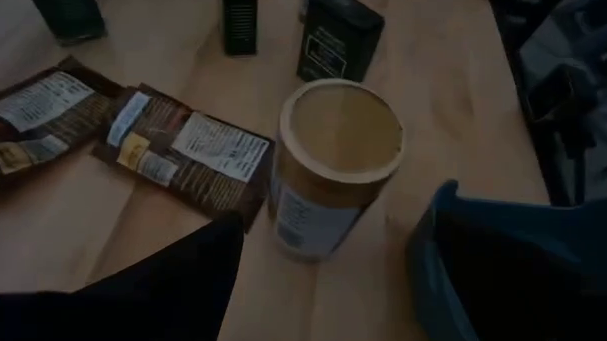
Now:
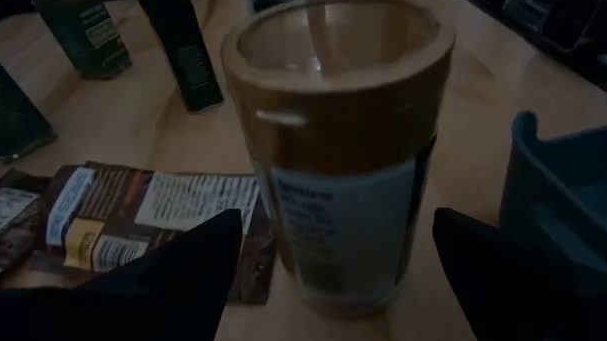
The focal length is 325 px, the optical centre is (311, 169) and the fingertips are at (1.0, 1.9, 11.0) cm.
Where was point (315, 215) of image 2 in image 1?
[298, 212]
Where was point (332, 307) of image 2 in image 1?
[289, 252]
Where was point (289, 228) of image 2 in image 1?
[281, 210]
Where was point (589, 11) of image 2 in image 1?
[564, 97]
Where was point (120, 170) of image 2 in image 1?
[169, 102]
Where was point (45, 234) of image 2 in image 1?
[107, 136]
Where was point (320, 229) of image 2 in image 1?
[299, 218]
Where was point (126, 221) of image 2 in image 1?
[165, 144]
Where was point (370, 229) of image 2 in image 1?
[324, 228]
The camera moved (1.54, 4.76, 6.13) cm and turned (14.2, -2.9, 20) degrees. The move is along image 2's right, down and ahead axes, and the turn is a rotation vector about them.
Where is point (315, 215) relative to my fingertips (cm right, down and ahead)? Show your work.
Same point in image 1: (298, 212)
Lens distortion: small
Corrected for the turn = (298, 212) rotated by (-14.2, 2.9, -20) degrees = (345, 296)
Disparity in y = 296 - 215 = 81 px
Pixels from centre = 296 - 169 = 127 px
Depth = (focal length * move down - pixels from centre * move ahead) / disparity = (325 * 4.76 - 127 * 6.13) / 81 = (1547 - 778.51) / 81 = 768.49 / 81 = 9.5 cm
Right of the camera = (x - centre x) * depth / focal length = (315 - 311) * 9.5 / 325 = 0.1 cm
Down from the camera = (y - centre y) * depth / focal length = (215 - 169) * 9.5 / 325 = 1.3 cm
From the fingertips = (right, down, depth) - fingertips = (0.1, 1.3, 9.5) - (1.0, 1.9, 11.0) = (-0.9, -0.6, -1.5) cm
If I closed now, would that point be between the fingertips? maybe
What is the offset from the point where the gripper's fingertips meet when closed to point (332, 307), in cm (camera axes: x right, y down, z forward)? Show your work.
Same point in image 1: (289, 252)
Lens distortion: small
Corrected for the turn = (289, 252) rotated by (-14.2, 2.9, -20) degrees = (352, 344)
Disparity in y = 344 - 307 = 37 px
Pixels from centre = 344 - 169 = 175 px
Depth = (focal length * move down - pixels from centre * move ahead) / disparity = (325 * 4.76 - 175 * 6.13) / 37 = (1547 - 1072.75) / 37 = 474.25 / 37 = 12.8 cm
Right of the camera = (x - centre x) * depth / focal length = (332 - 311) * 12.8 / 325 = 0.8 cm
Down from the camera = (y - centre y) * depth / focal length = (307 - 169) * 12.8 / 325 = 5.4 cm
From the fingertips = (right, down, depth) - fingertips = (0.8, 5.4, 12.8) - (1.0, 1.9, 11.0) = (-0.2, 3.5, 1.8) cm
If I closed now, would that point be between the fingertips? no
